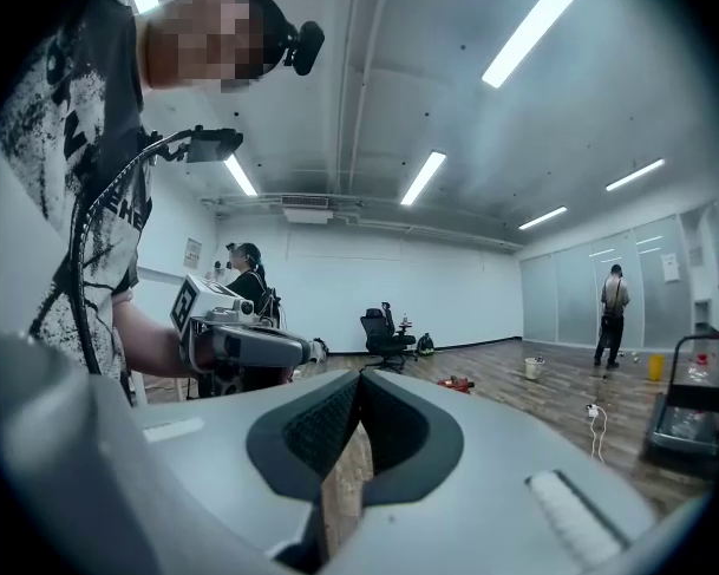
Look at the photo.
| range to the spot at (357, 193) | 151.5 inches |
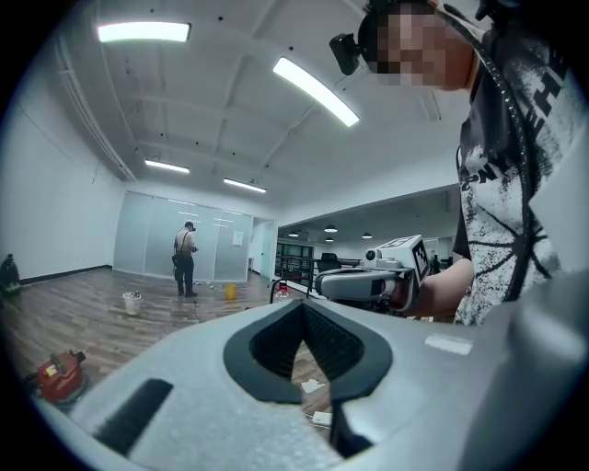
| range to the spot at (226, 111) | 88.6 inches |
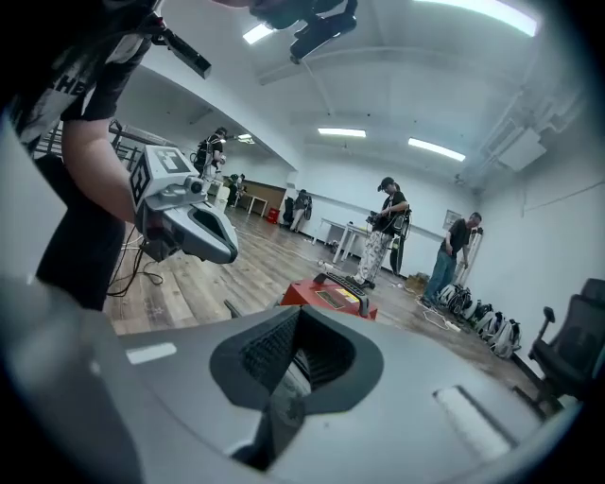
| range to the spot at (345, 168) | 165.2 inches |
